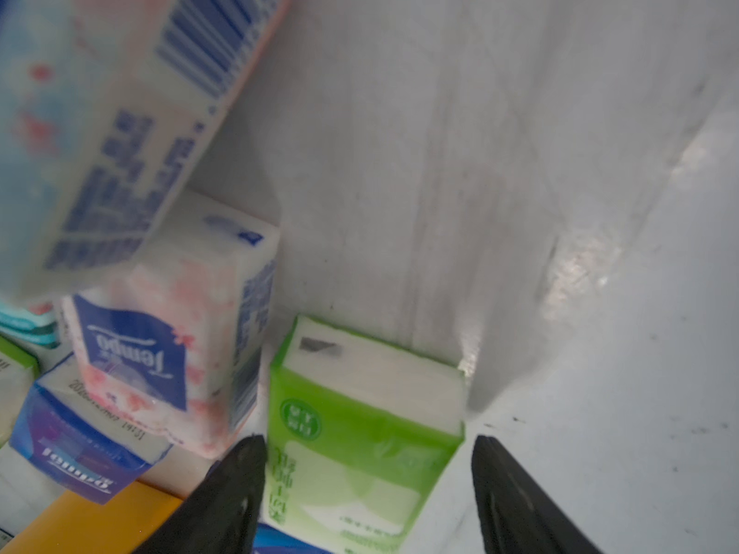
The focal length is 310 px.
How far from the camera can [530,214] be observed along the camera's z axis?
2.79 inches

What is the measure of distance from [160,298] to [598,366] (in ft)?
0.368

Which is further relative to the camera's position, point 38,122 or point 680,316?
point 680,316

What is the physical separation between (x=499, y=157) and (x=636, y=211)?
0.031m

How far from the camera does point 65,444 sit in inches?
4.90

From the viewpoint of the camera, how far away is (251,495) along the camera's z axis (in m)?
0.084

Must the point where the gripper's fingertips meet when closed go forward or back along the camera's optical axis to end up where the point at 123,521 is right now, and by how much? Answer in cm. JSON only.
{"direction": "forward", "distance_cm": 7.5}

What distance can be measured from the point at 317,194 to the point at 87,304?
6.3 centimetres

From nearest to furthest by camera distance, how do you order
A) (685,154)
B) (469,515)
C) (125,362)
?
(685,154)
(125,362)
(469,515)

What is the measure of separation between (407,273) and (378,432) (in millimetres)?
38

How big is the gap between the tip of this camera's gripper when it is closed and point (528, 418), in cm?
5.0

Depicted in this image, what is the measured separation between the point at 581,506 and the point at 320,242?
125mm

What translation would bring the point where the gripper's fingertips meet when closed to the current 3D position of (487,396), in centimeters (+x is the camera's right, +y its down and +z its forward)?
(3.6, -1.5, 0.3)

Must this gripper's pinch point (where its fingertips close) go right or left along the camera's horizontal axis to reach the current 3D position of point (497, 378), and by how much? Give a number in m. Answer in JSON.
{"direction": "right", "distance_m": 0.038}

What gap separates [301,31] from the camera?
6.5 centimetres

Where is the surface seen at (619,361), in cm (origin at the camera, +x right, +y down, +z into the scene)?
(6.6, 2.1, 8.2)

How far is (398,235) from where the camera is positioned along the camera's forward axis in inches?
3.19

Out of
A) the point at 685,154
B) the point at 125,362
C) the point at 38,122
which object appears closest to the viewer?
the point at 38,122

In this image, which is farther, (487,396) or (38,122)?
(487,396)

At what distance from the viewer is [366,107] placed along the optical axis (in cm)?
6.9

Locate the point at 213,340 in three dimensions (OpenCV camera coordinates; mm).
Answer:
(-38, 14, 75)

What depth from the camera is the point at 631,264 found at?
71 mm

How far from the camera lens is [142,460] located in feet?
0.402

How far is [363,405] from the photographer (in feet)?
0.248

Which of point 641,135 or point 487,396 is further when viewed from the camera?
point 487,396

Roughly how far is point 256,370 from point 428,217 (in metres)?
0.075

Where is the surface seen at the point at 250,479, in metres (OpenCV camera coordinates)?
(-0.032, 0.051, 0.083)
